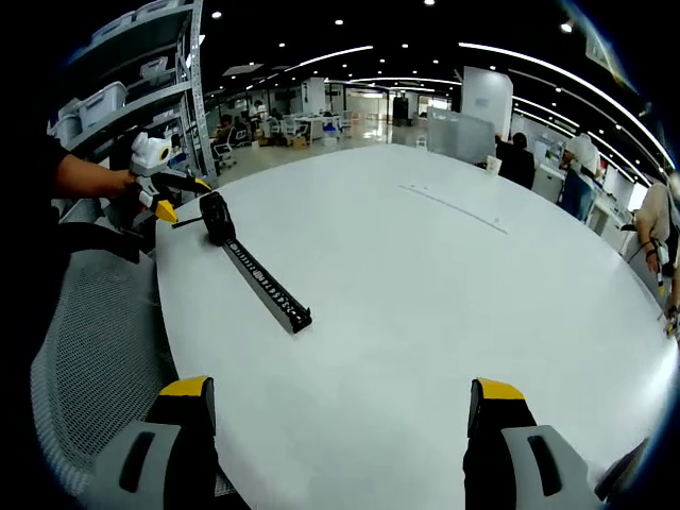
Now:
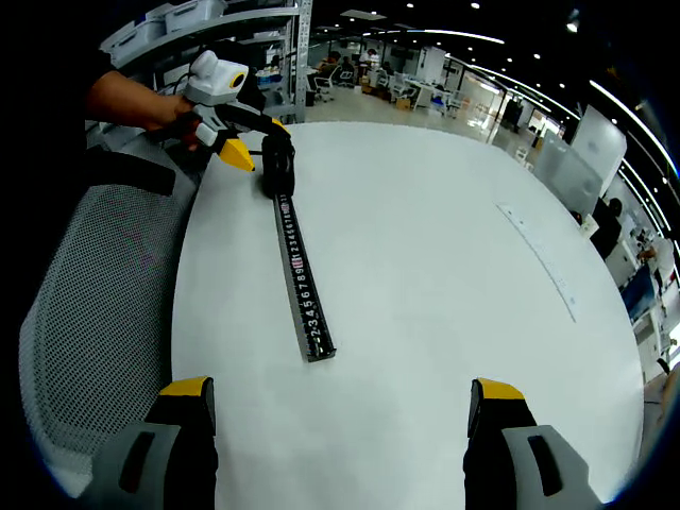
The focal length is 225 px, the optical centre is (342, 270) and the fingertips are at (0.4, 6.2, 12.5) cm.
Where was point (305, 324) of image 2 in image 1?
[285, 312]
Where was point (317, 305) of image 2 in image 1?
[288, 297]
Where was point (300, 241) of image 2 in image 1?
[254, 262]
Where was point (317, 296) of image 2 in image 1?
[286, 292]
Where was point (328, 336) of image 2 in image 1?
[304, 310]
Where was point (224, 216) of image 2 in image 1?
[182, 264]
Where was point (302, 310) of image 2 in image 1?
[279, 305]
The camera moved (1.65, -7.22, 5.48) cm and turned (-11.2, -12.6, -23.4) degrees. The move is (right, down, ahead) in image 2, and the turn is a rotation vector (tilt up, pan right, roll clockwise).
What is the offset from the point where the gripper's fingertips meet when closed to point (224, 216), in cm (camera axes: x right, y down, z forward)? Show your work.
Same point in image 1: (182, 264)
Lens distortion: too large to triangulate
Estimated depth ≈ 28.2 cm
Right of the camera ≈ -16.7 cm
Down from the camera ≈ -7.7 cm
Offset = (right, down, depth) - fingertips = (-16.7, -7.7, 28.2) - (0.4, 6.2, 12.5) = (-17.1, -13.9, 15.7) cm
Between the fingers? no
